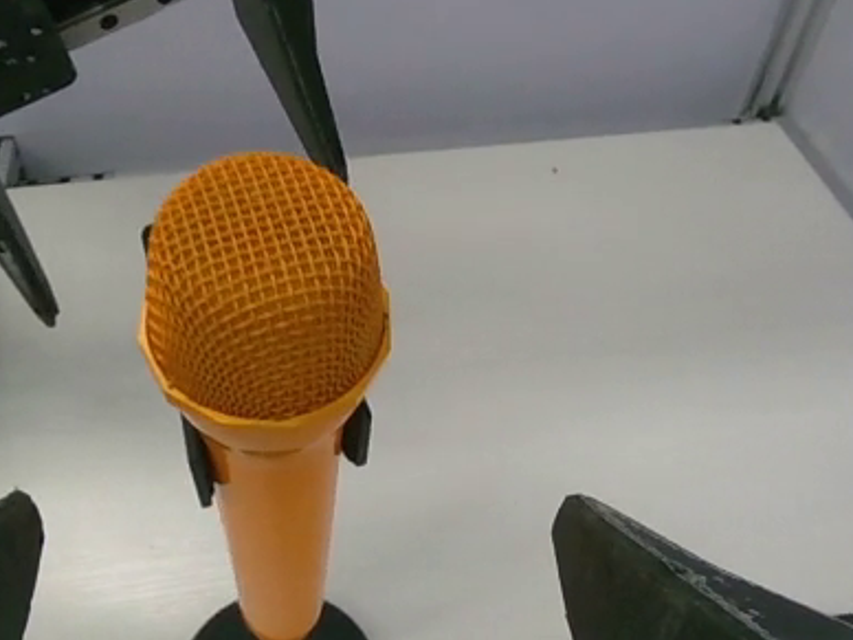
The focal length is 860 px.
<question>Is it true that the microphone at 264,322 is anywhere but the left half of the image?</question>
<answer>no</answer>
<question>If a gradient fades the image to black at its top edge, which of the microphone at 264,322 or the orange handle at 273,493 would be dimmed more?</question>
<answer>the microphone</answer>
